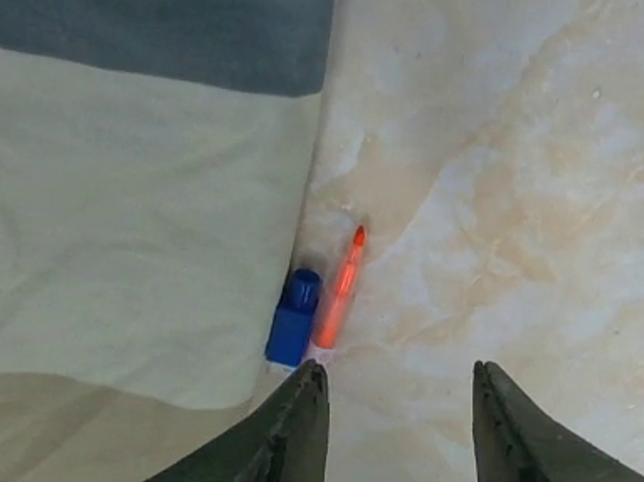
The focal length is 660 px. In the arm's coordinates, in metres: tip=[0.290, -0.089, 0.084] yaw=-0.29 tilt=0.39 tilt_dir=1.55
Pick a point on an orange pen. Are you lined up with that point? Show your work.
Orange pen: at (335, 303)
Where the gripper would land: (429, 251)
Error right in the picture ~ -0.031 m
Error up in the picture ~ -0.019 m
Picture right, in the arm's axes = (cos(yaw), sin(yaw)) = (cos(-0.29), sin(-0.29)) = (0.958, -0.286)
Picture up, in the arm's axes = (-sin(yaw), cos(yaw)) = (0.286, 0.958)
Move = error right * picture right + error up * picture up = -0.031 * (0.958, -0.286) + (-0.019) * (0.286, 0.958) = (-0.035, -0.009) m
Target = tip + move = (0.290, -0.089) + (-0.035, -0.009) = (0.255, -0.098) m
Distance to move = sqrt((-0.035)**2 + (-0.009)**2) = 0.036 m
Lined up (within 0.02 m)? 0.036 >= 0.02, so no
